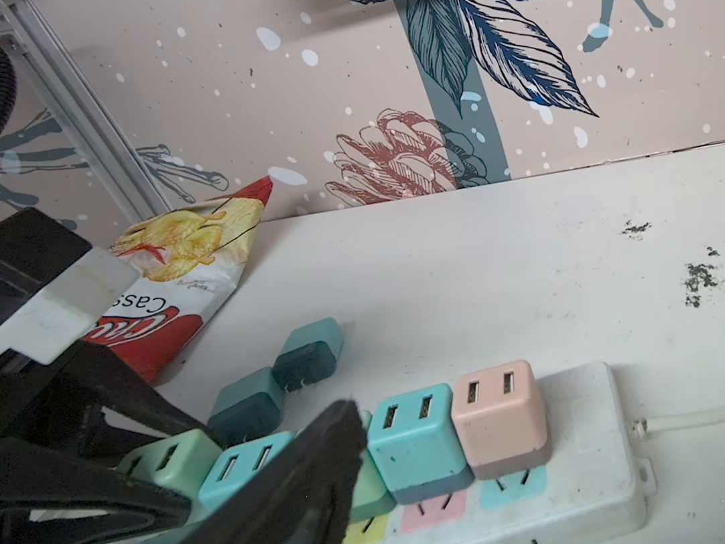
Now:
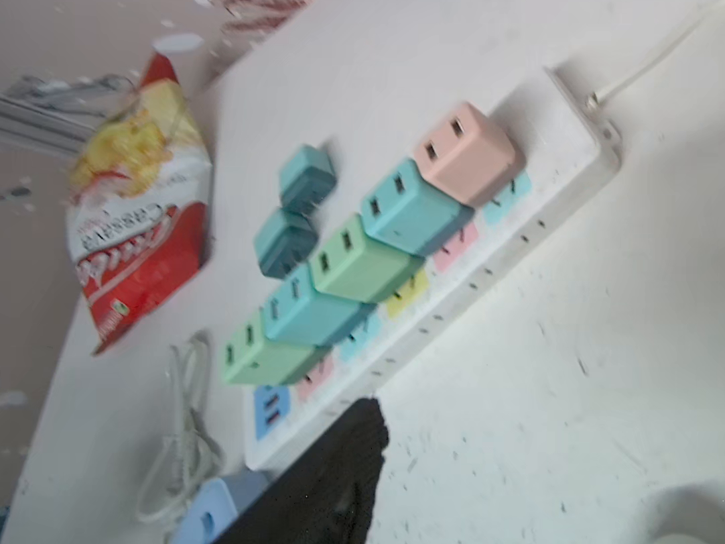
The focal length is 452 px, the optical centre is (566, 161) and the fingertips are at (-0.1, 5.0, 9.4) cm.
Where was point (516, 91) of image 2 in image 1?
[570, 371]
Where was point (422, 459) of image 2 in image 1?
out of view
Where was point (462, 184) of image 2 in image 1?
[481, 445]
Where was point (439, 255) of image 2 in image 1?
[412, 510]
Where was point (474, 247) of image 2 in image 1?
[452, 525]
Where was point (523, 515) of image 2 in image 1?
out of view
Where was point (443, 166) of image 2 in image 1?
[476, 413]
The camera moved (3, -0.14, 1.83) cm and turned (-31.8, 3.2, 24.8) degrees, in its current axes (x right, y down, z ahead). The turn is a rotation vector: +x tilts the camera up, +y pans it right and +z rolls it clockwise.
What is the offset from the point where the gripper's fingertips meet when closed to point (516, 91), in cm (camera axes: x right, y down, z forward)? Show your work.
Match in image 1: (570, 371)
Lens distortion: small, but non-square pixels can throw off triangulation
Estimated depth ≈ 28.8 cm
Right of the camera ≈ -3.2 cm
Down from the camera ≈ -4.1 cm
Offset = (right, down, depth) - fingertips = (-3.2, -4.1, 28.8) - (-0.1, 5.0, 9.4) = (-3.1, -9.1, 19.4) cm
Between the fingers? no
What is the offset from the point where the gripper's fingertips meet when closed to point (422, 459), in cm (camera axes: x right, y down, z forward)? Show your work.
Match in image 1: out of view, so can't triangulate
Estimated depth ≈ 26.3 cm
Right of the camera ≈ -8.4 cm
Down from the camera ≈ 16.3 cm
Offset = (right, down, depth) - fingertips = (-8.4, 16.3, 26.3) - (-0.1, 5.0, 9.4) = (-8.3, 11.3, 16.9) cm
Between the fingers? no
